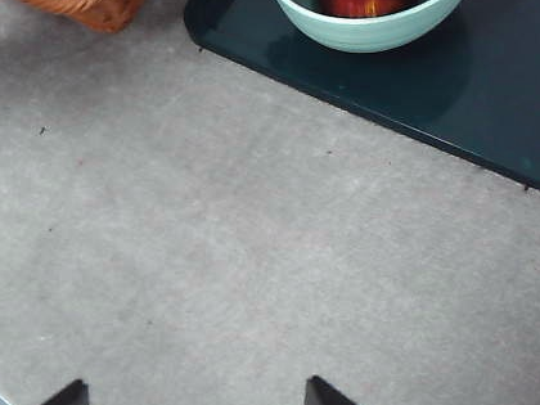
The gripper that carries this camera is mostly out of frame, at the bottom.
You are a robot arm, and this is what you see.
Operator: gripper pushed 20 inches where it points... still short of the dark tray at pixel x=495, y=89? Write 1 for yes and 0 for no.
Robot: 0
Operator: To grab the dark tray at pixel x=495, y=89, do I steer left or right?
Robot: Right.
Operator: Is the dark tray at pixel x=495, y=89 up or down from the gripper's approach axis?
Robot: Up.
